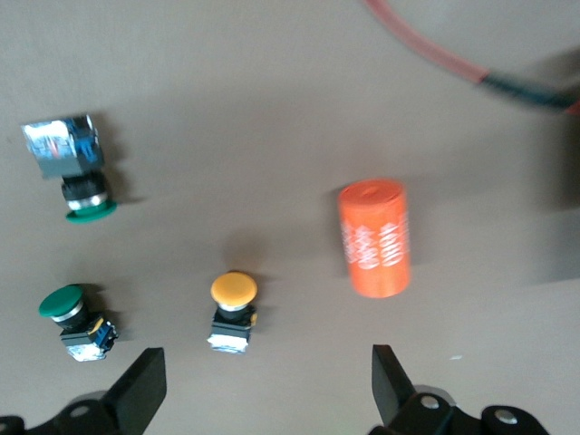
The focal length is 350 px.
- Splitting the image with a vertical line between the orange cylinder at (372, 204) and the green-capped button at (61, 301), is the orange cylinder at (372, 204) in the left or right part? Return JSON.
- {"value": "right"}
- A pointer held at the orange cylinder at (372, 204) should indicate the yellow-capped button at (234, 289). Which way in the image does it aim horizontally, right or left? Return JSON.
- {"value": "left"}
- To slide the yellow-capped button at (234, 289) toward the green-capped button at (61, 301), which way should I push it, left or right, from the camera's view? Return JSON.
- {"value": "left"}
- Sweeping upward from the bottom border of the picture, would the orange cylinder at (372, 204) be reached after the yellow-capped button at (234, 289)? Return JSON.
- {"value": "yes"}
